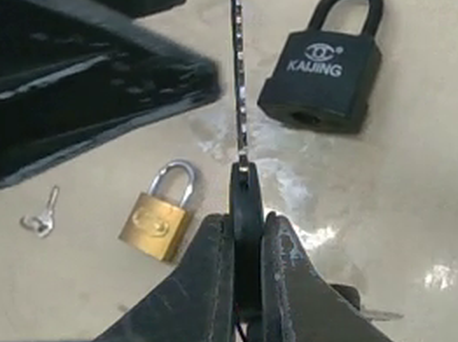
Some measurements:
**Question:** The length of the brass padlock seen at (156,225) is what? (in meters)
**Answer:** ~0.058m.

